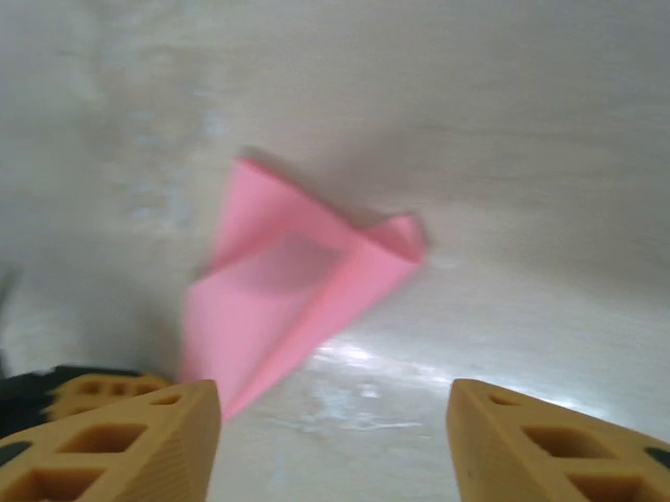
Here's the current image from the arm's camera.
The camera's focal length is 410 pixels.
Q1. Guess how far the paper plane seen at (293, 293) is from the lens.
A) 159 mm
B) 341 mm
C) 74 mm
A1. A)

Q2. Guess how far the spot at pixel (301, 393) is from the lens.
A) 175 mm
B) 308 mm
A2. A)

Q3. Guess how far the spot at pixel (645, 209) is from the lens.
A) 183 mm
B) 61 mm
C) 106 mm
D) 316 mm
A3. C)

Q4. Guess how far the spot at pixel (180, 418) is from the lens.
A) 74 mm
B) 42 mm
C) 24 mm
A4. A)

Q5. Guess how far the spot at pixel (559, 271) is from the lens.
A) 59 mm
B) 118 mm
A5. B)

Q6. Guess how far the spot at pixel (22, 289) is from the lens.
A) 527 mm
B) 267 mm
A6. B)

